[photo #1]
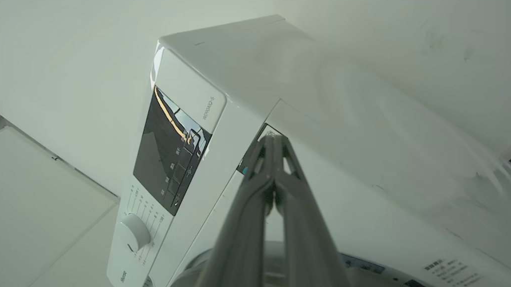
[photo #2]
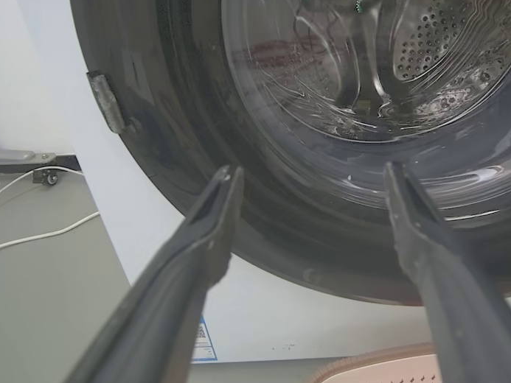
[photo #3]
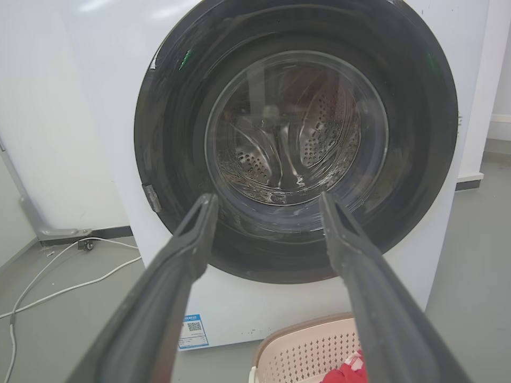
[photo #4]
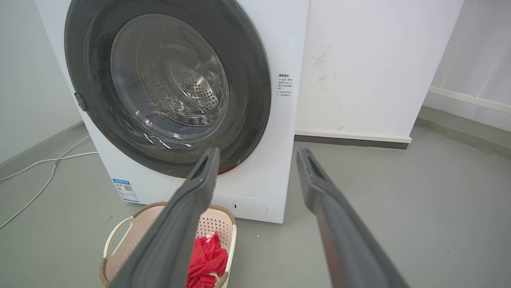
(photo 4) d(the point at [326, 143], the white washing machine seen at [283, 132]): 29.8 inches
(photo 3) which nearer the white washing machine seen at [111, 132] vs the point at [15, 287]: the white washing machine seen at [111, 132]
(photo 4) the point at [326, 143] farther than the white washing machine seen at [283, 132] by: 26.3 inches
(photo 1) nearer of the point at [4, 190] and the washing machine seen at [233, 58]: the washing machine seen at [233, 58]
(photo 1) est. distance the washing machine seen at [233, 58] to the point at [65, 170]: 63.5 inches
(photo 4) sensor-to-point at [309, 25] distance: 33.8 inches
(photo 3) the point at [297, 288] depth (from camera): 22.0 inches
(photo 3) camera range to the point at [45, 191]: 42.6 inches
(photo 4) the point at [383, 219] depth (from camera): 28.2 inches
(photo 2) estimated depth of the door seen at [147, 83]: 11.1 inches
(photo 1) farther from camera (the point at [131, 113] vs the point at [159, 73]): the point at [131, 113]
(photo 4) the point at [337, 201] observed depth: 3.0 inches
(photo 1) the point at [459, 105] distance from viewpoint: 26.5 inches
